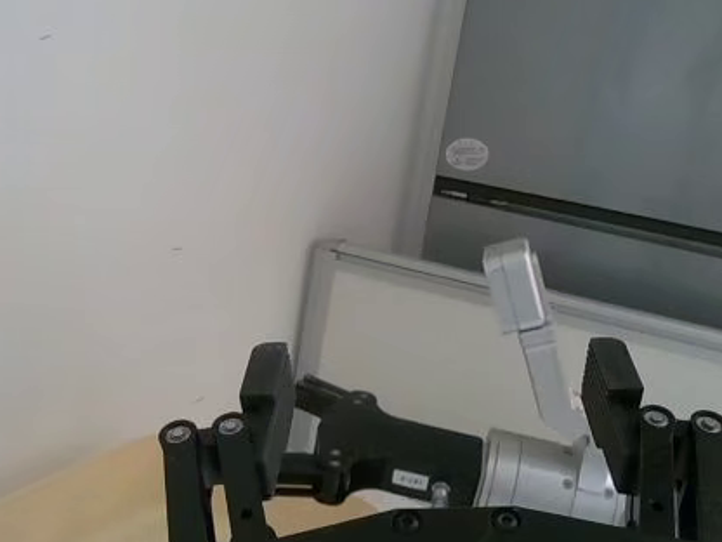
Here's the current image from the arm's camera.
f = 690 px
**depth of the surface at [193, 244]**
673 millimetres

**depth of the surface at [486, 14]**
1054 millimetres

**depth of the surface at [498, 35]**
1054 millimetres

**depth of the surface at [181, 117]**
612 millimetres

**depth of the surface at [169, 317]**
673 millimetres

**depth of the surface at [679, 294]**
1043 millimetres

